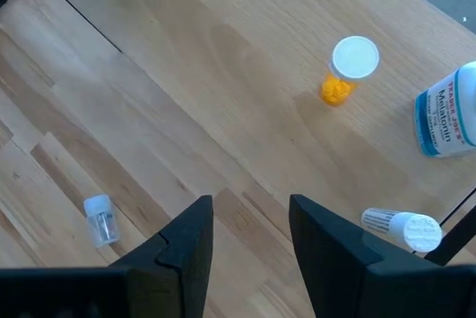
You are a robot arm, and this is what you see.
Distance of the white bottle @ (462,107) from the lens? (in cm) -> 16.1 centimeters.
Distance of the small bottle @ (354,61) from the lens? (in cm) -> 16.9 centimeters.
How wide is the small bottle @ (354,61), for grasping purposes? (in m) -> 0.023 meters.
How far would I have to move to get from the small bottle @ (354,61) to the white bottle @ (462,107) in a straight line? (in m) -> 0.064 meters.
